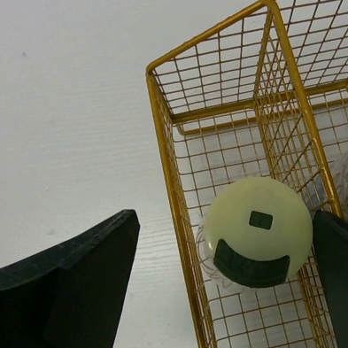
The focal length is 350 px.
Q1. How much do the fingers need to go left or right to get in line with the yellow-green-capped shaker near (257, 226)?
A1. 1.5 centimeters to the right

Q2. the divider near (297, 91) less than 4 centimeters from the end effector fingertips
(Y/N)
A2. N

